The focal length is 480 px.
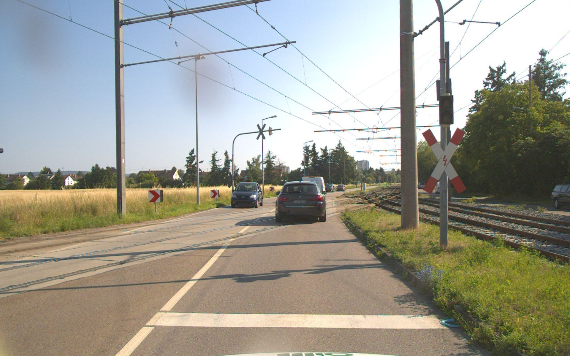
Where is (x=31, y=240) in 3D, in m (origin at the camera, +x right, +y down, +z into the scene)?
(-6.76, 1.64, 12.57)

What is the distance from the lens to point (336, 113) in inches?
1632

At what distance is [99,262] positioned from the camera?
849 cm

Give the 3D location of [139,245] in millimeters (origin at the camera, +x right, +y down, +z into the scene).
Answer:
(-3411, 1539, 10933)

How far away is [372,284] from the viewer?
695 centimetres

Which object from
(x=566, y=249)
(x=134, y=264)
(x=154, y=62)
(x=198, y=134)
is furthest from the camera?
(x=198, y=134)

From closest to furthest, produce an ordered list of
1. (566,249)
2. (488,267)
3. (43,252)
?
(488,267) → (43,252) → (566,249)

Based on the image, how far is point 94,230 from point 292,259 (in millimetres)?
8749

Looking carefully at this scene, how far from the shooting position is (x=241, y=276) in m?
7.53

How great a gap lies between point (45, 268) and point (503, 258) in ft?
24.4

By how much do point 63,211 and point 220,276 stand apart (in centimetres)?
1201

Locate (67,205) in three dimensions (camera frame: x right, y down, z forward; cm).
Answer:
(-829, 107, 1788)

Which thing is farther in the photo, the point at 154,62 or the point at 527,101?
the point at 527,101

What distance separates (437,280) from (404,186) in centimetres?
697

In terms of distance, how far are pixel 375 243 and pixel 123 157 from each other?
38.7ft

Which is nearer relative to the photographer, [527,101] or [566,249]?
[566,249]

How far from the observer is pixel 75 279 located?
6.95 meters

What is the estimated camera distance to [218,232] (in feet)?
45.7

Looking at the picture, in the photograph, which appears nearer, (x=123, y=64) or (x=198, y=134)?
(x=123, y=64)

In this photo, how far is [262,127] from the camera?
38.9 metres

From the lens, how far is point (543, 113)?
44.0m

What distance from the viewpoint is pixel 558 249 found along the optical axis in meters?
10.9

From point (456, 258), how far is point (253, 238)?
18.4 feet
